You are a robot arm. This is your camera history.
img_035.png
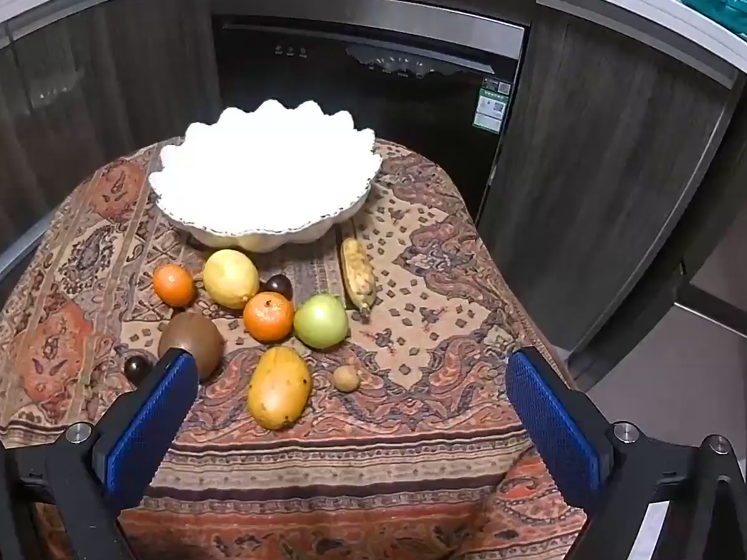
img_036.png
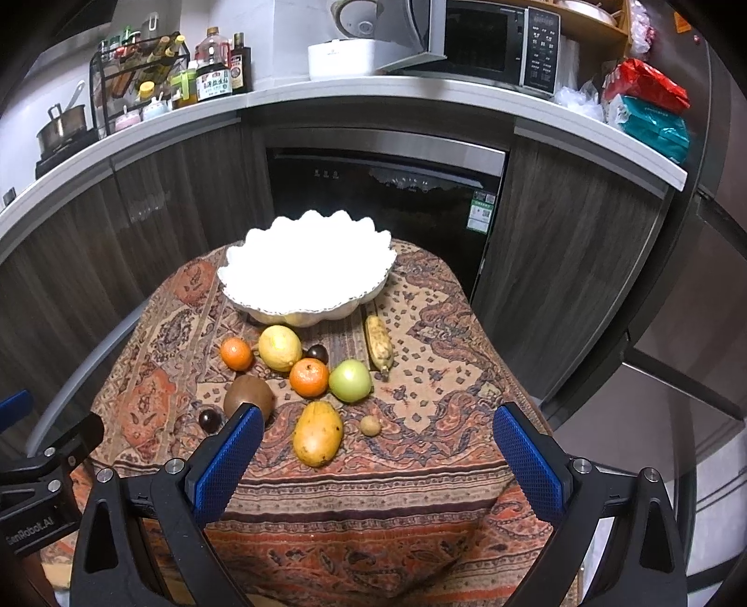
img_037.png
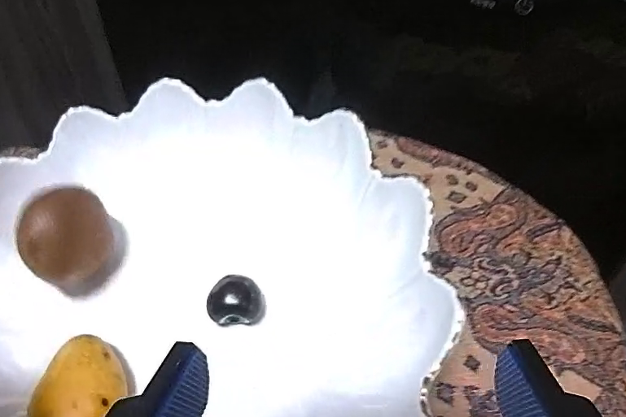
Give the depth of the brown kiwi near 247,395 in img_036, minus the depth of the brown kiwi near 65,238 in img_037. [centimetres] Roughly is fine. 5 centimeters
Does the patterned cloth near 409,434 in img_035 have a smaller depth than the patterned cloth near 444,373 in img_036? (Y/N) Y
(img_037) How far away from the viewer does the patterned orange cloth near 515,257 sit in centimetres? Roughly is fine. 29 centimeters
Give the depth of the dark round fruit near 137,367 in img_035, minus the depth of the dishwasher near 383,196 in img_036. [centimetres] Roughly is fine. -30 centimeters
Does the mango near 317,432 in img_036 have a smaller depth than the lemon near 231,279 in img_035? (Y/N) Y
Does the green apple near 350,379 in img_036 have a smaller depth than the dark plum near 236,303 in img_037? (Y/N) N
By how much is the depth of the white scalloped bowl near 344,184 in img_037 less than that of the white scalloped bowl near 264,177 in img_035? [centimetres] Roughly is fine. 25 centimeters
